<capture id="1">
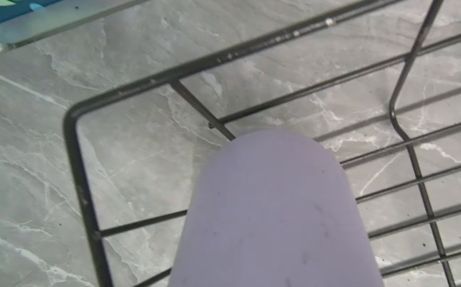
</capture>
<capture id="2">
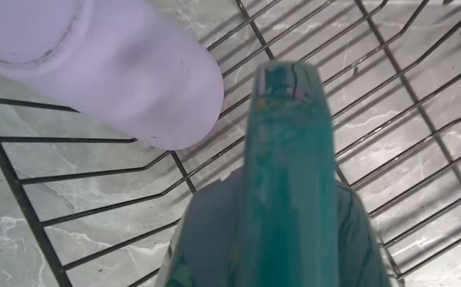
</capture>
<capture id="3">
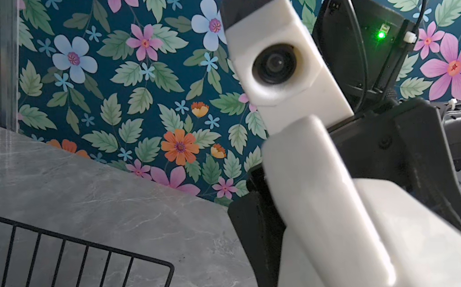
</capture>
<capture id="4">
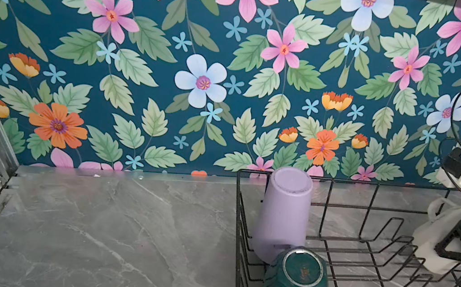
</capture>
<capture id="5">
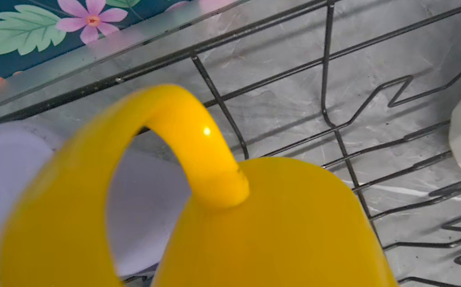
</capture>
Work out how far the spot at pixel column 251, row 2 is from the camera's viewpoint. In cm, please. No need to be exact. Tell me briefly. Somewhere near 32 centimeters.
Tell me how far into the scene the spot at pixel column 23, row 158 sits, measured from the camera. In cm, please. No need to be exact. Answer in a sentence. The depth is 14 centimeters.
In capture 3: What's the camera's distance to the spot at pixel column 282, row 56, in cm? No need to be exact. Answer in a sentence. The camera is 14 centimeters from the spot at pixel column 282, row 56.
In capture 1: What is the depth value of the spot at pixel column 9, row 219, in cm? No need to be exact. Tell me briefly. 29 centimeters or so.
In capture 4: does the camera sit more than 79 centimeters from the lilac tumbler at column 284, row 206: No.
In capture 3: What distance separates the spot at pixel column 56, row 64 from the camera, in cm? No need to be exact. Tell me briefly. Roughly 72 centimeters.
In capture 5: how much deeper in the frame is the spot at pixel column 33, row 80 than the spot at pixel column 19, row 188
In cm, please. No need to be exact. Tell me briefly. About 22 centimeters further away.
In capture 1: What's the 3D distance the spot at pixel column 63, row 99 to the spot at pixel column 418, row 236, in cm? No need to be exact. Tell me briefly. Close to 30 centimeters.
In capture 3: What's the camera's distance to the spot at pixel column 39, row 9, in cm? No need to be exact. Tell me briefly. Estimated at 69 centimeters.
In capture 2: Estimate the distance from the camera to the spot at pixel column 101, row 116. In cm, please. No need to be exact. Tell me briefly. Roughly 19 centimeters.
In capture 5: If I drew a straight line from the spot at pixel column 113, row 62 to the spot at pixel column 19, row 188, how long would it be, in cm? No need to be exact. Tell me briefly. ~22 centimeters
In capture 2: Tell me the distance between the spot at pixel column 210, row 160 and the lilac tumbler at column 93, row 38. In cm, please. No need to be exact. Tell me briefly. 14 centimeters or so.
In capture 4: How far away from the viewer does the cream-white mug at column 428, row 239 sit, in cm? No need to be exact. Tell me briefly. Roughly 42 centimeters from the viewpoint.
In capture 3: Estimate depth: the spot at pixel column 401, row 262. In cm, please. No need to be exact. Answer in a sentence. I'd estimate 6 centimeters.
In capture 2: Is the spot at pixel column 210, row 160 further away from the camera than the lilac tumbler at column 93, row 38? Yes.
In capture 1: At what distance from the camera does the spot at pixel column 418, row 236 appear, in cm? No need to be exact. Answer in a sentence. Its depth is about 19 centimeters.
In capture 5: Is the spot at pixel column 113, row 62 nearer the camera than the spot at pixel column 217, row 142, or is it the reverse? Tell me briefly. the spot at pixel column 217, row 142
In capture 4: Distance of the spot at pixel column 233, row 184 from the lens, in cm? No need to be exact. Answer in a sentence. It's 62 centimeters away.
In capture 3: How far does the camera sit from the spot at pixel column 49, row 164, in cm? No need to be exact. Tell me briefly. 67 centimeters or so.
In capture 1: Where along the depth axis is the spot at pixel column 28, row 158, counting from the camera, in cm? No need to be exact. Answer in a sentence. It's roughly 29 centimeters from the lens.
